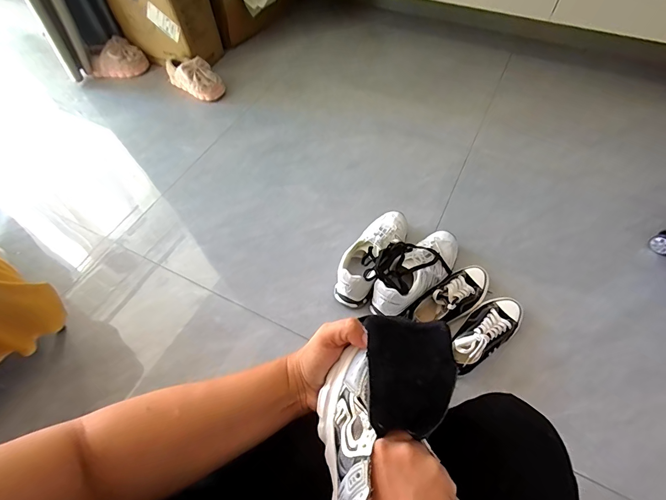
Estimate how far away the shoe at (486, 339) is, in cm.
78.9
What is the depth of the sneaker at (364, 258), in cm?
86.8
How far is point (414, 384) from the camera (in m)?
0.268
